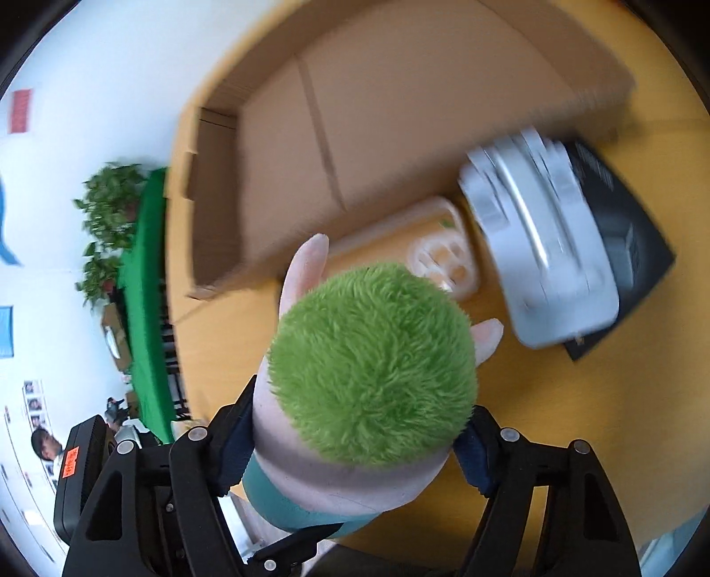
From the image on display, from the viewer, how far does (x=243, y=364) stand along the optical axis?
0.336 m

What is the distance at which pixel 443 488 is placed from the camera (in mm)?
183

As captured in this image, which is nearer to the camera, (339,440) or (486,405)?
(339,440)

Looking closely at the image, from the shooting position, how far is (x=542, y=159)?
0.112 meters

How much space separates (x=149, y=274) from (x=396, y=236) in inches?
38.12

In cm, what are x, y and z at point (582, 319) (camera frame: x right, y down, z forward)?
(12.3, 0.9, 10.7)

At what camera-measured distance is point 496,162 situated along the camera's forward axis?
0.127 metres

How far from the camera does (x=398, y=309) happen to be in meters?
0.077

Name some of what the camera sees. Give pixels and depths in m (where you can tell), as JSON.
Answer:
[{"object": "black book", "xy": [630, 248]}, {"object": "white tray", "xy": [443, 253], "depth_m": 0.186}]

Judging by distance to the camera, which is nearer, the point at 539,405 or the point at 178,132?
the point at 539,405

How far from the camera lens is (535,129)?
0.105 metres

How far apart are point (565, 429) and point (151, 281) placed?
110.9 centimetres

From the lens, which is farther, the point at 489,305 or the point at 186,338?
the point at 186,338

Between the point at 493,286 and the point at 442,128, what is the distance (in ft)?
0.430

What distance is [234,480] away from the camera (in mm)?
69

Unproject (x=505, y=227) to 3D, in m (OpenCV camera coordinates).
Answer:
(0.086, -0.043, 0.132)

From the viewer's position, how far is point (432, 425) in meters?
0.074

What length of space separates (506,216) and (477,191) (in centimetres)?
2.3
